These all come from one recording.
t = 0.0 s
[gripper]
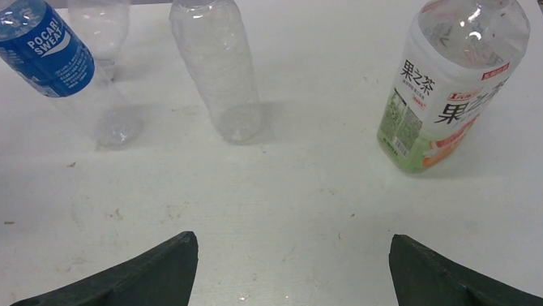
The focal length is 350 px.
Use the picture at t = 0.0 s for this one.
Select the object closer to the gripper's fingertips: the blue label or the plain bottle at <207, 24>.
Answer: the plain bottle
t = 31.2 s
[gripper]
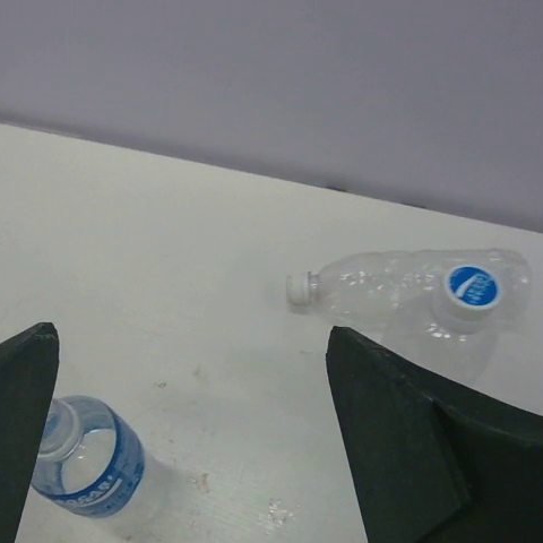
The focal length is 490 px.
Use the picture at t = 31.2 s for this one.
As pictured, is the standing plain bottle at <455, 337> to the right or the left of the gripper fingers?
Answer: right
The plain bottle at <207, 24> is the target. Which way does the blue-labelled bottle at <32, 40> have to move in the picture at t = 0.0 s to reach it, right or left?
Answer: right
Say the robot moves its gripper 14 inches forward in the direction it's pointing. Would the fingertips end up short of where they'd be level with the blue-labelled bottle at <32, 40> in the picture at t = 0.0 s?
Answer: no
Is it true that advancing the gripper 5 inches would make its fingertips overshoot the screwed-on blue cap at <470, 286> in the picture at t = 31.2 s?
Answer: yes
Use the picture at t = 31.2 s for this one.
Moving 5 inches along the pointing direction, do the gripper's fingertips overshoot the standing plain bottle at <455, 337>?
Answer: yes
